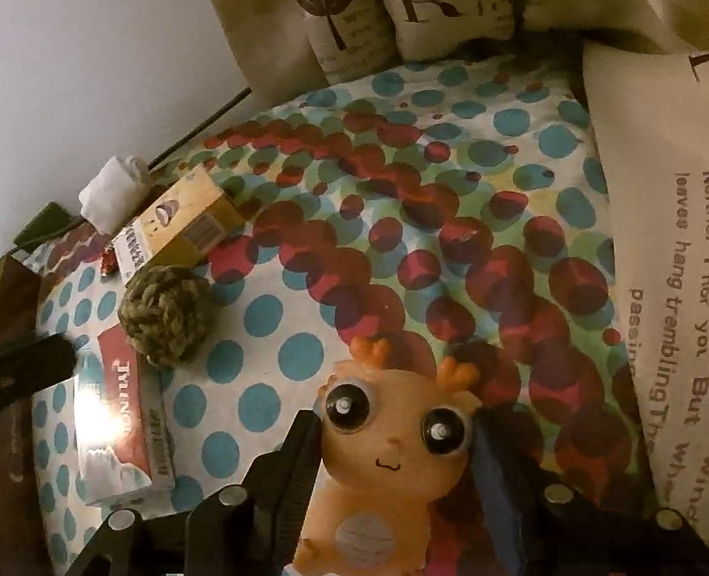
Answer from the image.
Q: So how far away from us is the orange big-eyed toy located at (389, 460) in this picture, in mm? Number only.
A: 98
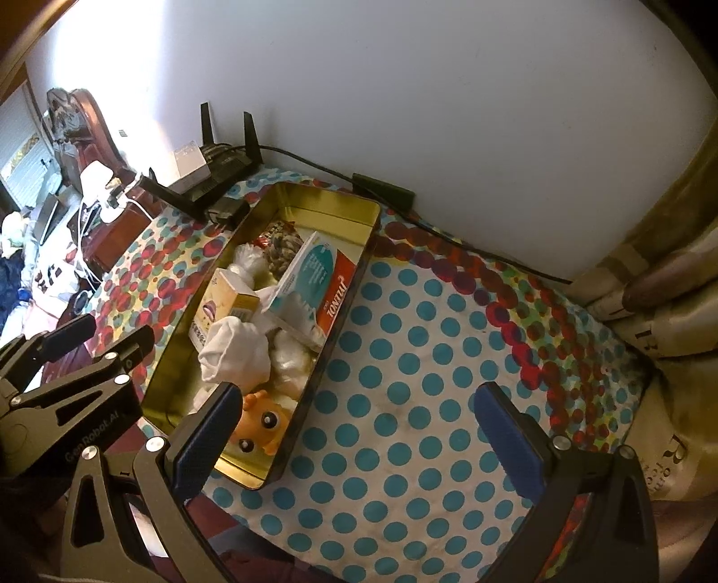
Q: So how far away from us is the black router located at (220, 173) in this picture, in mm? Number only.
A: 376
